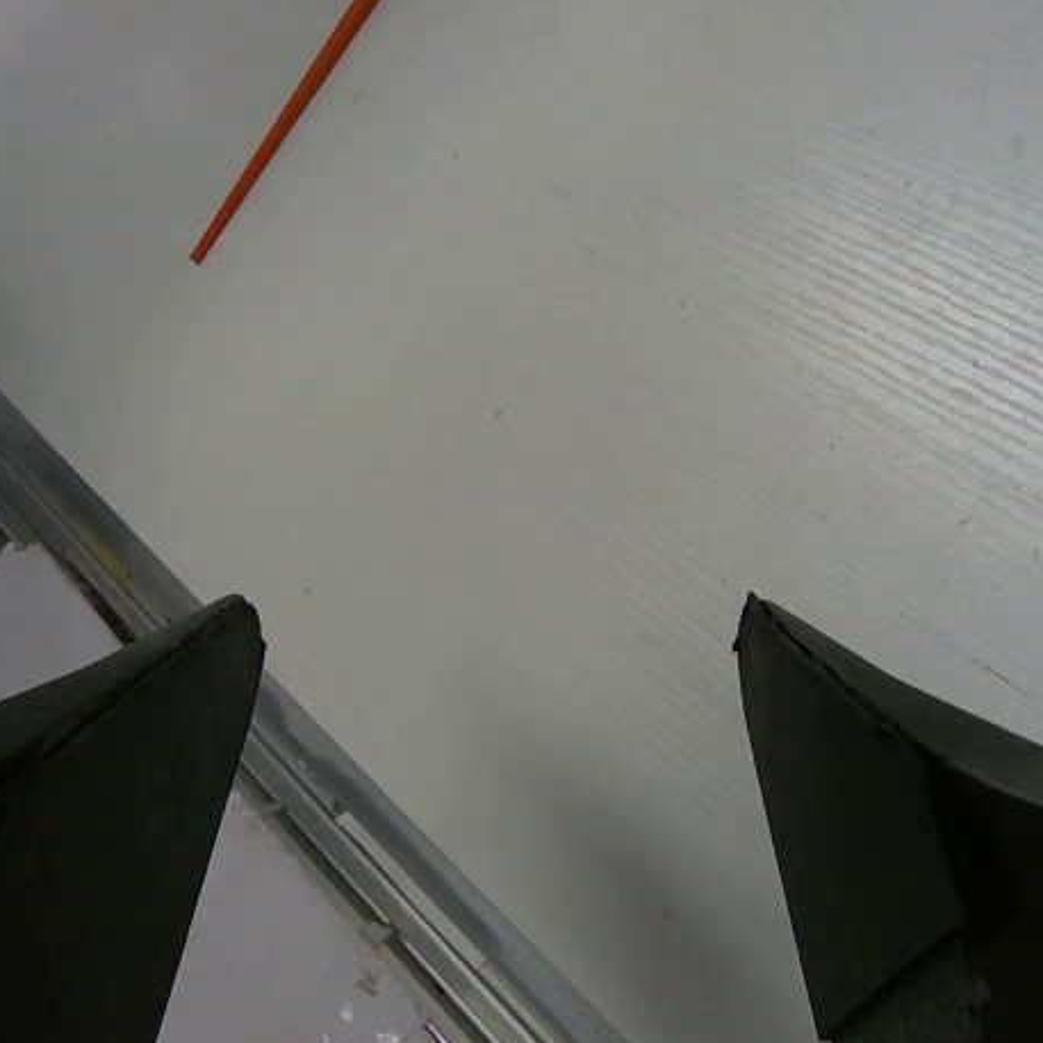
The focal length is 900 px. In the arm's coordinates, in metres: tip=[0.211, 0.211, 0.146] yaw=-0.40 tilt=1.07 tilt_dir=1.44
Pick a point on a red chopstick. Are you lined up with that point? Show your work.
Red chopstick: at (274, 142)
Spot straight below the gripper: (713, 623)
Error right in the picture ≈ -0.175 m
Error up in the picture ≈ 0.192 m
Picture right, in the arm's axes = (cos(yaw), sin(yaw)) = (cos(-0.40), sin(-0.40)) = (0.921, -0.389)
Picture up, in the arm's axes = (-sin(yaw), cos(yaw)) = (0.389, 0.921)
Move = error right * picture right + error up * picture up = -0.175 * (0.921, -0.389) + 0.192 * (0.389, 0.921) = (-0.086, 0.245) m
New position = tip + move = (0.211, 0.211) + (-0.086, 0.245) = (0.125, 0.456) m
Length of the move = sqrt((-0.086)^2 + 0.245^2) = 0.260 m
Lined up (within 0.02 m)? 0.260 >= 0.02, so no
